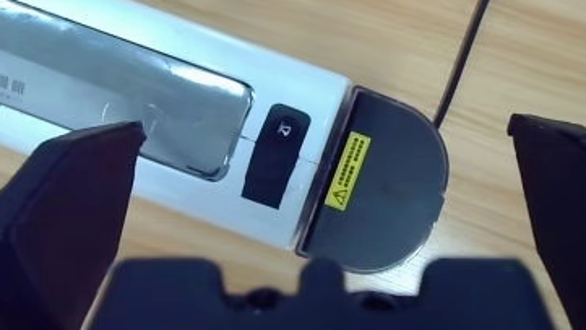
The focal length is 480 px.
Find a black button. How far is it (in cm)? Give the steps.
Pixel: (273, 160)
Edge pixels: (258, 202), (292, 107)
Span in the image = sqrt((292 - 258)^2 + (202 - 107)^2) = 101 px
Physical span ≈ 4.8 cm
Depth = focal length * physical span / span in the image = 480 * 4.8 / 101 = 22.8 cm
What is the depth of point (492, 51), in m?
0.445
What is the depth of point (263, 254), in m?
0.444
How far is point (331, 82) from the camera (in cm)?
24.5
